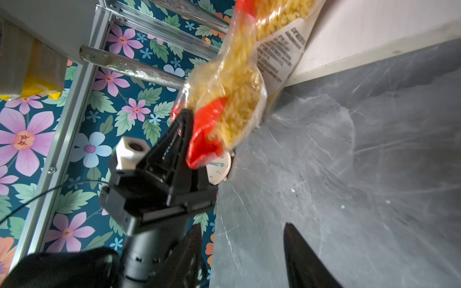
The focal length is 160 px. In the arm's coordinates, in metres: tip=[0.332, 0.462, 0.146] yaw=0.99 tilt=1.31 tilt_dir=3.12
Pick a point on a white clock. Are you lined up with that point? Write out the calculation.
White clock: at (218, 168)
Spot straight below the gripper: (367, 229)
Offset right in the image ≈ -0.292 m
Offset up in the image ≈ 0.136 m
Image right, in the arm's axes = (cos(yaw), sin(yaw)) = (cos(0.99), sin(0.99)) = (0.549, 0.836)
Image up, in the arm's axes = (-sin(yaw), cos(yaw)) = (-0.836, 0.549)
Move = offset right * image right + offset up * image up = -0.292 * (0.549, 0.836) + 0.136 * (-0.836, 0.549) = (-0.274, -0.169) m
Target = tip + move = (0.332, 0.462) + (-0.274, -0.169) = (0.058, 0.293) m
Distance to move = sqrt((-0.274)^2 + (-0.169)^2) = 0.322 m
Lined up (within 0.02 m)? 0.322 >= 0.02, so no
